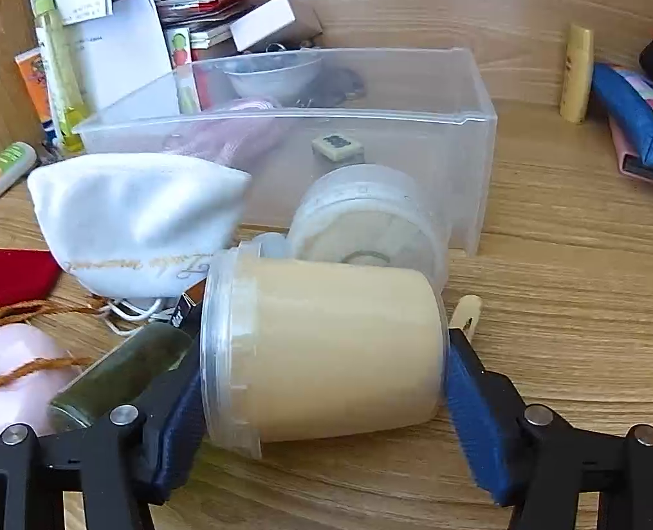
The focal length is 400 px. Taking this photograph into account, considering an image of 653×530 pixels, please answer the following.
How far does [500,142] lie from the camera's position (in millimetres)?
306

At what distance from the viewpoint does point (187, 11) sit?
1.017ft

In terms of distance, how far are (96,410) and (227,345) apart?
0.045 meters

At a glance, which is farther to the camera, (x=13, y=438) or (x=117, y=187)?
(x=117, y=187)

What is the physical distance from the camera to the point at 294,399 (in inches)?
3.96

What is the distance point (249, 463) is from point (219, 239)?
9.3cm

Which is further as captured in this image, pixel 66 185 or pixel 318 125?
pixel 318 125

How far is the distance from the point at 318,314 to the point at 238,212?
0.245ft

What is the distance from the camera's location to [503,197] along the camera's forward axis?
24.3 cm

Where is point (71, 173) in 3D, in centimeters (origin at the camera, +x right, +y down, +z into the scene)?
(-11.4, -3.9, 14.8)

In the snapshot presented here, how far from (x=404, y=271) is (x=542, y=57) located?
0.372m

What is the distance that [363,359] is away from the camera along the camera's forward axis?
4.06 inches

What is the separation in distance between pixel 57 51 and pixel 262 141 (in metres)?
0.340

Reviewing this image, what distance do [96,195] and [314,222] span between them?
0.098m

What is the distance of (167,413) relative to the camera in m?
0.076

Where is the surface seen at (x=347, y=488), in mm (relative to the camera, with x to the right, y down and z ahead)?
(7, 76, 120)

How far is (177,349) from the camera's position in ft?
0.404

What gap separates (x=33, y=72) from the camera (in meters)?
0.357

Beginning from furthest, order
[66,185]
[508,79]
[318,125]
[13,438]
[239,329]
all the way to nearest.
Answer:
[508,79] > [318,125] > [66,185] > [239,329] > [13,438]

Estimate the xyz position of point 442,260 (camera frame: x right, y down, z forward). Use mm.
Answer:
(45, -1, 150)

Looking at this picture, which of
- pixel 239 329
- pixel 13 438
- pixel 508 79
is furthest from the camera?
pixel 508 79

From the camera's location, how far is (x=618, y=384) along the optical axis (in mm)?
131

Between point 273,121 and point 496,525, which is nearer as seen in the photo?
point 496,525
